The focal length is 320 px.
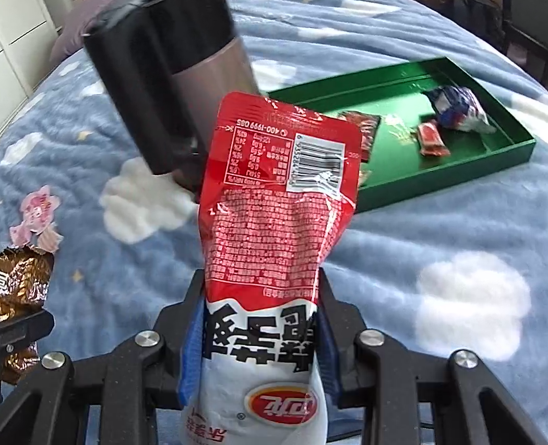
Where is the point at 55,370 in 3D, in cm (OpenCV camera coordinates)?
(-5.4, 3.9, 6.1)

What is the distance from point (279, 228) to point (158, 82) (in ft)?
0.700

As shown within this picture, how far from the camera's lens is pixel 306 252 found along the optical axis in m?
0.108

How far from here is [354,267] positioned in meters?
0.274

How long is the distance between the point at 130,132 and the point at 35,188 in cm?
36.9

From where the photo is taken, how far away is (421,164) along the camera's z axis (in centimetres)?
33.1

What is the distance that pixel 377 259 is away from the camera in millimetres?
272

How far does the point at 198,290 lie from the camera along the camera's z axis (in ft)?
0.341

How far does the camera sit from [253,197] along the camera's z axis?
0.392 ft

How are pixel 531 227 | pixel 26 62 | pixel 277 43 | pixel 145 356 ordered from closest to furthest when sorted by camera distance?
pixel 145 356 → pixel 531 227 → pixel 277 43 → pixel 26 62

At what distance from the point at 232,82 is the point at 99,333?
0.933 ft

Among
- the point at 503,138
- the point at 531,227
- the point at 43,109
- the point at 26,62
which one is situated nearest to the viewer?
the point at 531,227

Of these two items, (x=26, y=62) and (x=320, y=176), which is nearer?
(x=320, y=176)

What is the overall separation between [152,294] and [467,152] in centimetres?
37.9

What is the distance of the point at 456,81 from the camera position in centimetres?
40.0

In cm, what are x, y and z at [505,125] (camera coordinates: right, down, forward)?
(30.2, -11.6, 32.2)

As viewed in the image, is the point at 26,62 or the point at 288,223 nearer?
the point at 288,223

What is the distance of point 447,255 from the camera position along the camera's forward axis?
0.258 meters

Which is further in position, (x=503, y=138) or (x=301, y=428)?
(x=503, y=138)

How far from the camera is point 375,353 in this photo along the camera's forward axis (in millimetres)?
74

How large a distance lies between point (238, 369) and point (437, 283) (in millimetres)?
214

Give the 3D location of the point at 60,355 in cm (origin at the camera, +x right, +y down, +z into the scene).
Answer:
(-5.6, 3.7, 6.7)

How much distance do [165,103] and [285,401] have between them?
264 mm
